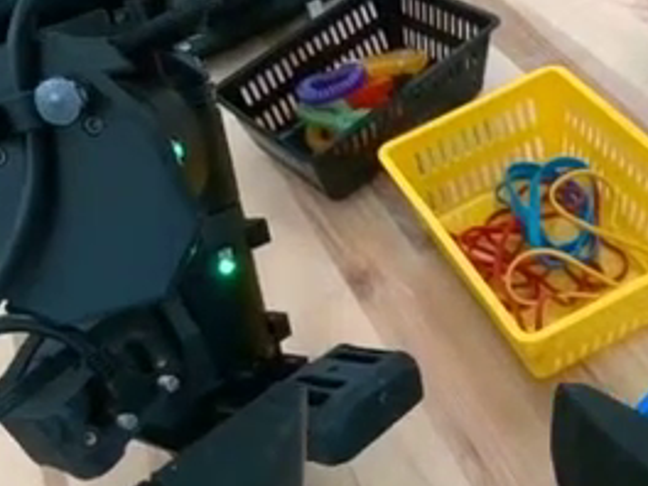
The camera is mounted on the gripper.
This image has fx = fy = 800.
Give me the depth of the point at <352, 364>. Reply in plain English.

From the viewpoint of this photo, the point at <352, 364> is 28.8 centimetres away.

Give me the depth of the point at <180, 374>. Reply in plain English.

From the viewpoint of this photo, the point at <180, 374> is 29.3 centimetres away.

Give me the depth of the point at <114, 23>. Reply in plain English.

From the viewpoint of this photo, the point at <114, 23> is 26.7 centimetres away.

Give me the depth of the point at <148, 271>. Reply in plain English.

From the viewpoint of this photo, the point at <148, 271> is 22.2 centimetres away.

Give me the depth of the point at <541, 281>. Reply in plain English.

From the viewpoint of this photo, the point at <541, 281> is 40.2 centimetres away.

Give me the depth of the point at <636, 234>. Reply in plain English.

From the viewpoint of this photo, the point at <636, 234> is 41.4 centimetres away.

